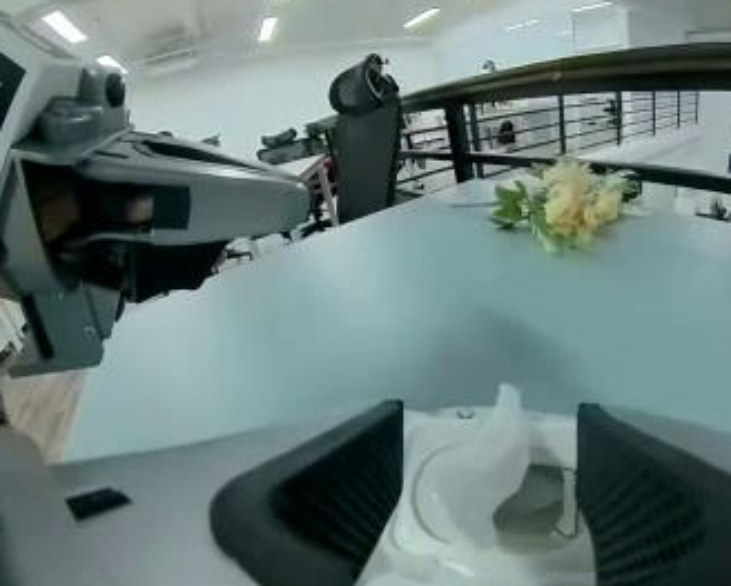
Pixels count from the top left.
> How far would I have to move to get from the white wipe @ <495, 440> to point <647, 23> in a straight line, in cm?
Approximately 599.0 cm
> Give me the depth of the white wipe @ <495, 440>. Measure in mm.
Approximately 129 mm
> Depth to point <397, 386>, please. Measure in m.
Approximately 0.256 m
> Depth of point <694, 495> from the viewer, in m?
Approximately 0.037 m
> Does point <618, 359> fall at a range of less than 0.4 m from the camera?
Yes
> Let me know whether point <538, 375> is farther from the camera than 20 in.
No
